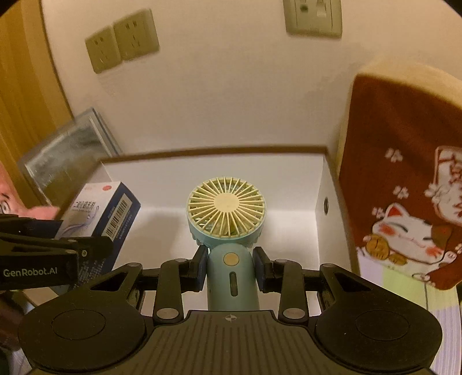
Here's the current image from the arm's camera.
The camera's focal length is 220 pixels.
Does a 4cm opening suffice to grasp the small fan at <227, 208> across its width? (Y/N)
N.
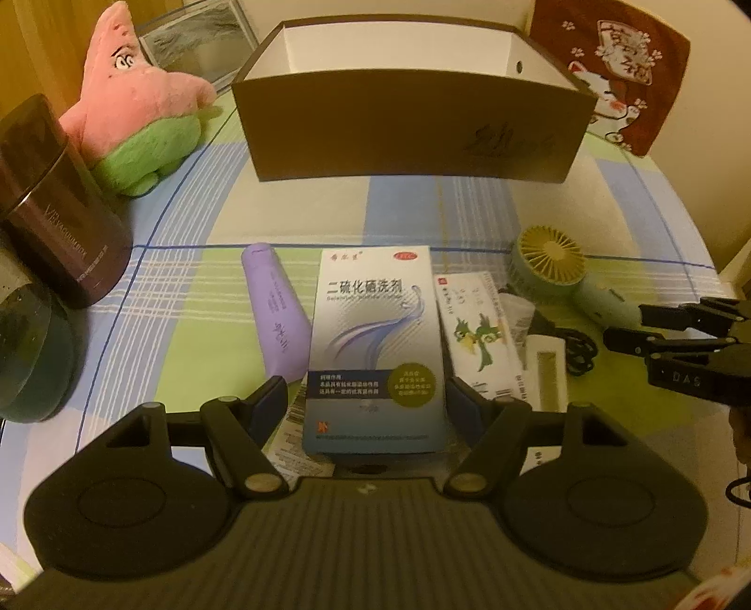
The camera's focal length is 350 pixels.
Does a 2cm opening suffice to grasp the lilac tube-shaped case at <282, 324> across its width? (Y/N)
N.
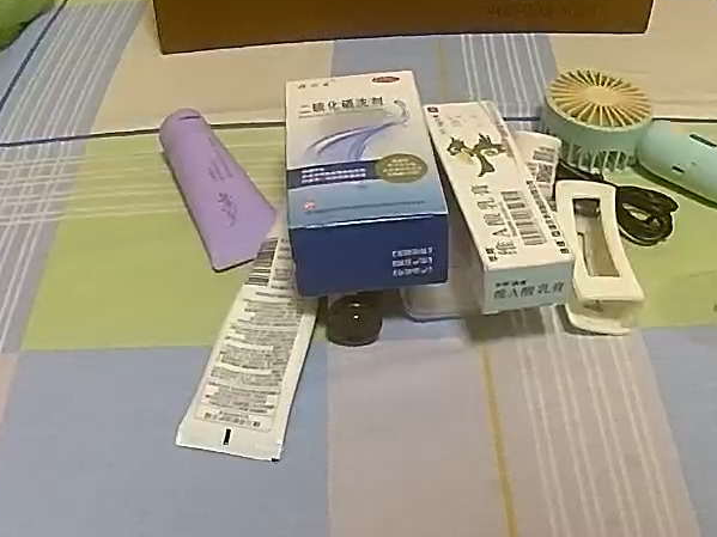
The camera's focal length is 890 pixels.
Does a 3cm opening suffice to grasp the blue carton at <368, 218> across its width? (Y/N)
N.
